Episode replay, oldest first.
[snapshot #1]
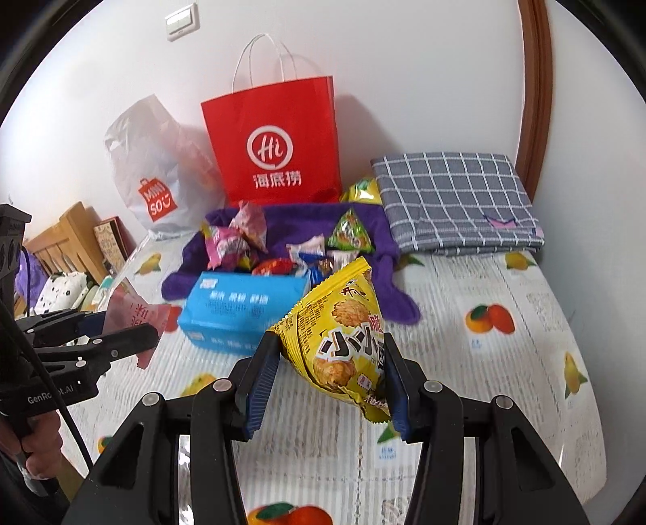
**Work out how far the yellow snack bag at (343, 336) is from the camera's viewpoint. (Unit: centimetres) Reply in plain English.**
The distance from the camera to the yellow snack bag at (343, 336) is 9 cm.

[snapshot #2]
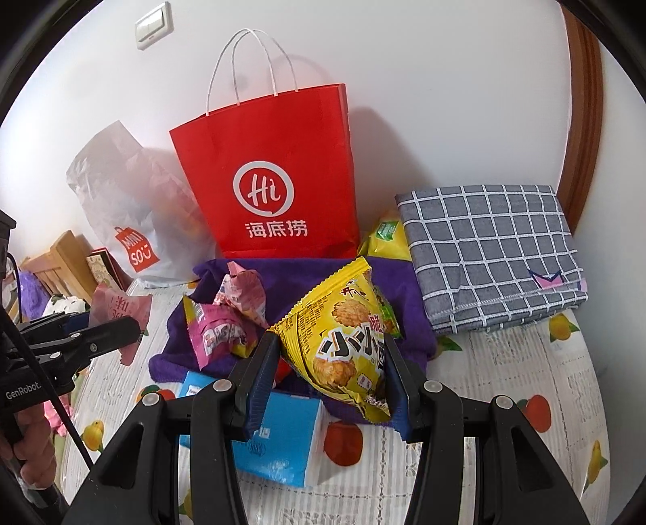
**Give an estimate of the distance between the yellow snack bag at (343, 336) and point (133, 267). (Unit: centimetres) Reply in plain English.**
Taking depth into account, the yellow snack bag at (343, 336) and point (133, 267) are 48 cm apart.

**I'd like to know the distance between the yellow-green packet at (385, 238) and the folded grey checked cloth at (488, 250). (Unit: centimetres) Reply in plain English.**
The yellow-green packet at (385, 238) and the folded grey checked cloth at (488, 250) sit about 17 cm from each other.

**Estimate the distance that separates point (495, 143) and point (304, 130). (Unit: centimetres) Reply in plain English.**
The real-world distance between point (495, 143) and point (304, 130) is approximately 34 cm.

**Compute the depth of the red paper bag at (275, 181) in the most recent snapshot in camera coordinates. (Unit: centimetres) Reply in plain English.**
Looking through the camera, the red paper bag at (275, 181) in the most recent snapshot is about 29 cm away.

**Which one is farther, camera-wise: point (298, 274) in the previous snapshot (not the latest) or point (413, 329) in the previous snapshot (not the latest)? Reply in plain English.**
Measured from the camera, the farther of point (298, 274) in the previous snapshot (not the latest) and point (413, 329) in the previous snapshot (not the latest) is point (298, 274) in the previous snapshot (not the latest).

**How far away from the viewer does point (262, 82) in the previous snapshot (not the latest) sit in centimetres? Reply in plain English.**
The scene depth at point (262, 82) in the previous snapshot (not the latest) is 40 cm.

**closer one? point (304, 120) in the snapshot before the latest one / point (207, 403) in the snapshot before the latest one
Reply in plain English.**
Between point (304, 120) in the snapshot before the latest one and point (207, 403) in the snapshot before the latest one, the one more in the foreground is point (207, 403) in the snapshot before the latest one.

